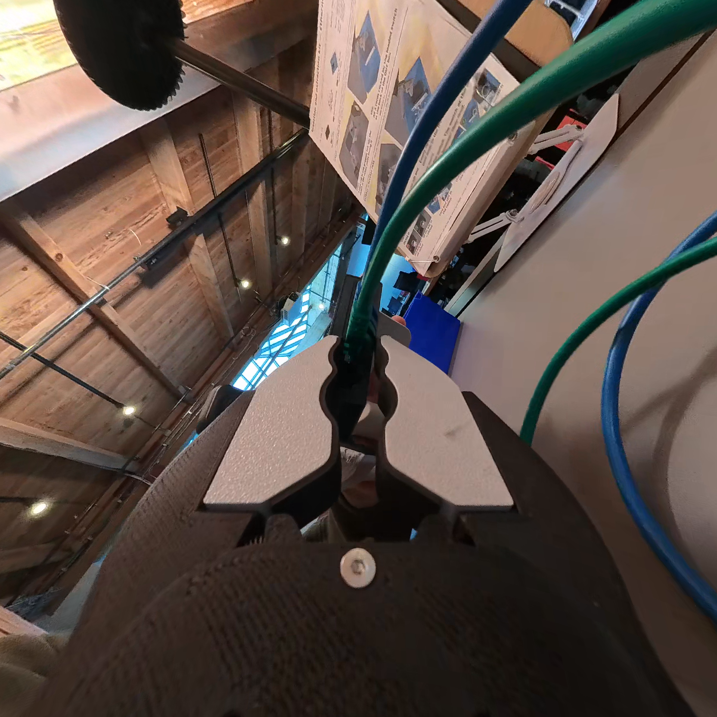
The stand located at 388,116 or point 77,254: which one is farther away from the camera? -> Point 77,254
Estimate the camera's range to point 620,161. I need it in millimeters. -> 297 millimeters
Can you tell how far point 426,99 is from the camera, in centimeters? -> 40.0 centimeters
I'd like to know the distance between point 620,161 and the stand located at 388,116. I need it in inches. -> 12.6 inches
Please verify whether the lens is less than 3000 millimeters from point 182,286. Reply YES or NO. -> NO
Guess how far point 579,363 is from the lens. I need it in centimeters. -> 20.2 centimeters
